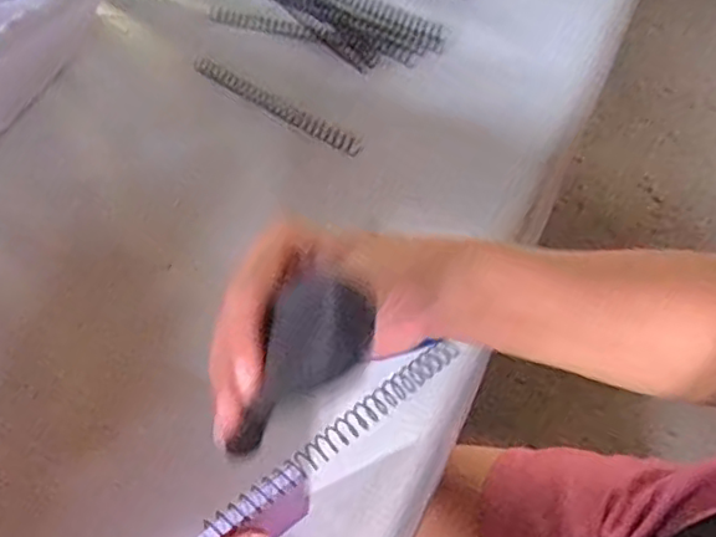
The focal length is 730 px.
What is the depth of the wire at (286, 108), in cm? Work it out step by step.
Edge pixels: (195, 65), (359, 151)
Actual size ≈ 13.7 cm
Size in pixels = √((359 − 195)² + (151 − 65)²) = 185 px
Depth = focal length × actual size / size in pixels = 730 × 13.7 / 185 = 54.1 cm
